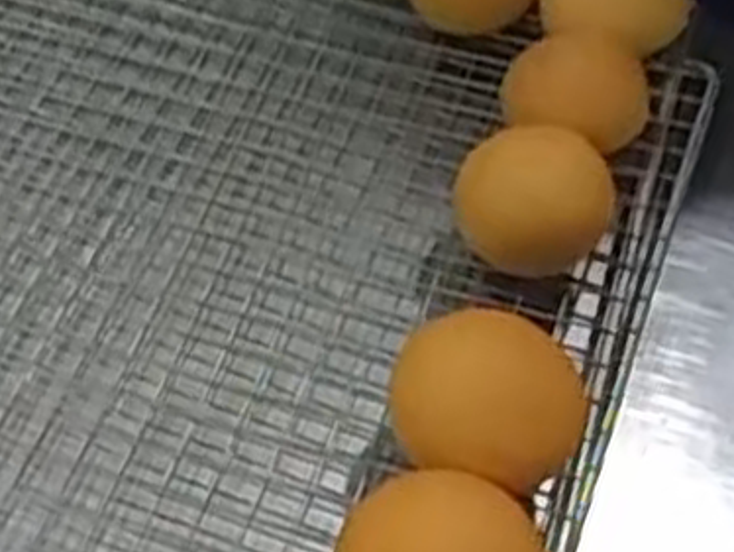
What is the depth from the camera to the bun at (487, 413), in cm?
58.8
